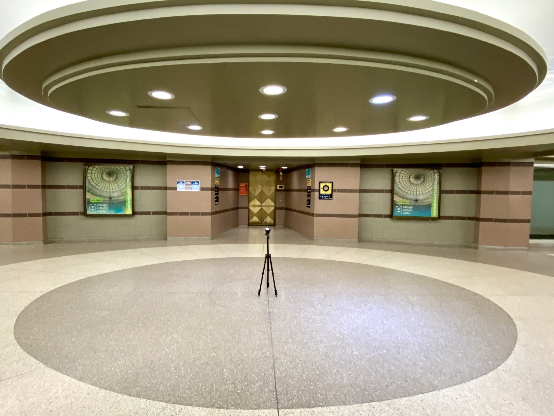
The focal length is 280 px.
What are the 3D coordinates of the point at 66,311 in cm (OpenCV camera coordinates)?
(-302, 148, 393)

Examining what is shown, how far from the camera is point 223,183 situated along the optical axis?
39.3ft

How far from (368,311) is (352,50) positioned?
3447 mm

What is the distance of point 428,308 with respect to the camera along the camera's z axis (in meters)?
4.45

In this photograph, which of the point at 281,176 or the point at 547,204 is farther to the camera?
the point at 281,176

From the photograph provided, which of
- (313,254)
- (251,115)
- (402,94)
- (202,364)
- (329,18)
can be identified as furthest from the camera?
(313,254)

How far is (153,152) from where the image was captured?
875cm

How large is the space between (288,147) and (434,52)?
6.83 m

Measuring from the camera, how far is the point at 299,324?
3.77 meters

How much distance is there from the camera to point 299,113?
4.81 metres

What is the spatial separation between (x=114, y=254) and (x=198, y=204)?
337 cm

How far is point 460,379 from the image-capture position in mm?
2742

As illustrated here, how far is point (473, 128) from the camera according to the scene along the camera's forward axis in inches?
321

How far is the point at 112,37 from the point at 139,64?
0.44m

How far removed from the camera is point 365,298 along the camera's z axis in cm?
477

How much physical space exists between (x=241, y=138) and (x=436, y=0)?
6315 mm

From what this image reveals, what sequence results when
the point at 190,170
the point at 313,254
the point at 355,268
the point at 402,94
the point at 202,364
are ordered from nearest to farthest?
the point at 202,364, the point at 402,94, the point at 355,268, the point at 313,254, the point at 190,170

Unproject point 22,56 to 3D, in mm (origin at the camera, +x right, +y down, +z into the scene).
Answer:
(-2559, -1520, 2722)

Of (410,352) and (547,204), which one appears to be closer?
(410,352)

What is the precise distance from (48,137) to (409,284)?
9289 millimetres

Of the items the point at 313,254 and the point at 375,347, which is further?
the point at 313,254

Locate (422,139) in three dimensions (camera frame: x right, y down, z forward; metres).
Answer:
(4.39, -2.09, 8.82)

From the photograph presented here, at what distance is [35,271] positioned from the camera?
591 cm
